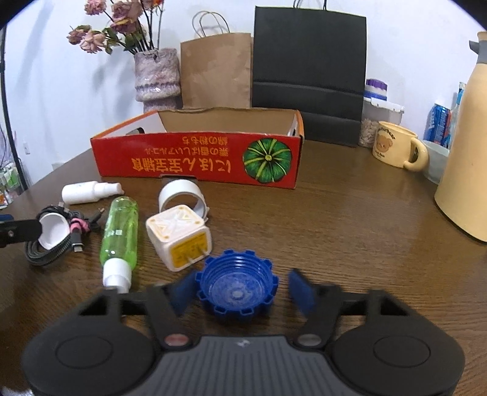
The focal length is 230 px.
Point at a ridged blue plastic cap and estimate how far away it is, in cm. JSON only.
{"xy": [237, 285], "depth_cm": 13.7}
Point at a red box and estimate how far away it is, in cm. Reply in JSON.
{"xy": [244, 146], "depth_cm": 26.1}
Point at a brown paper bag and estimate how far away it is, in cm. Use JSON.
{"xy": [215, 63], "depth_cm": 47.7}
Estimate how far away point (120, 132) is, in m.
0.36
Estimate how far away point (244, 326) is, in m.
0.13
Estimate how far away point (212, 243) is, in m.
0.20
